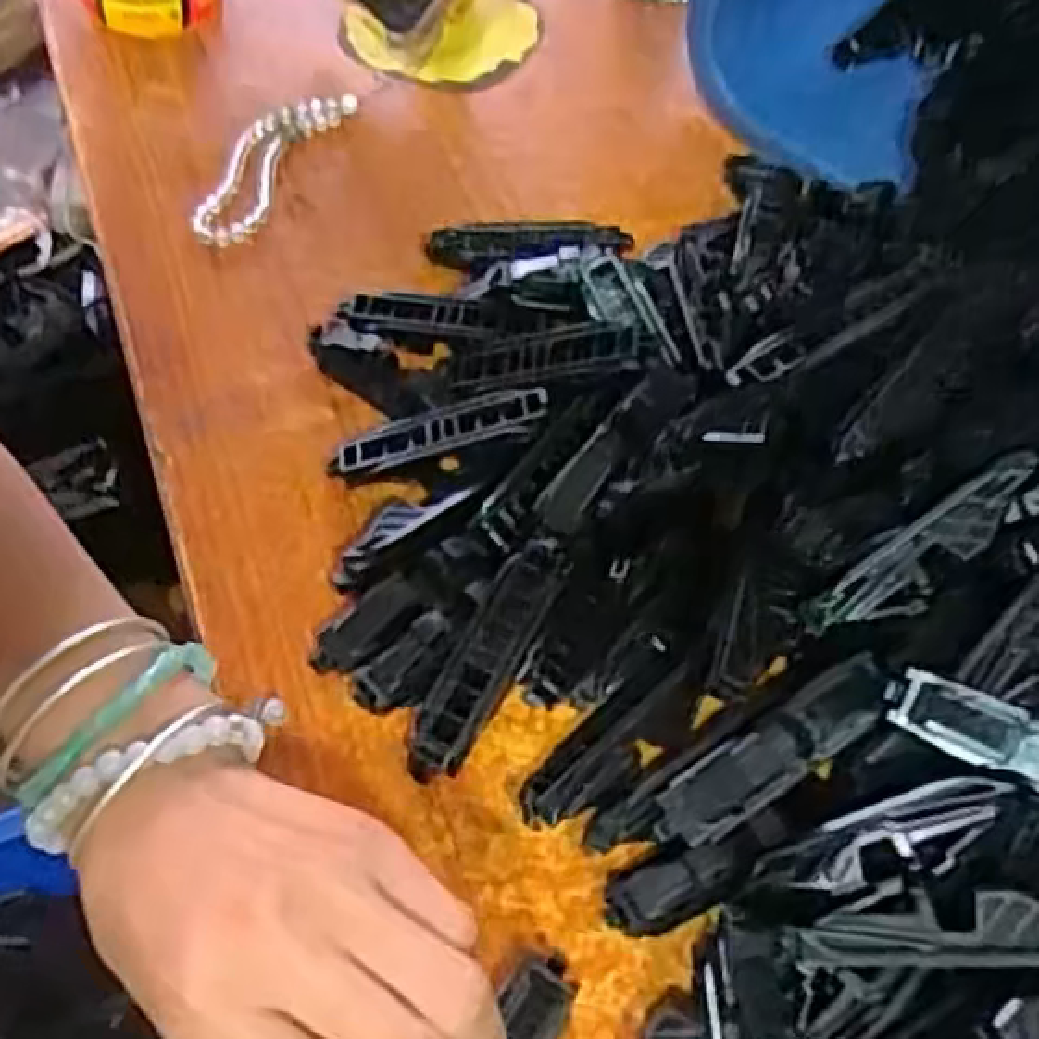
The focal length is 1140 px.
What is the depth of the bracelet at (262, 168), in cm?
50.2
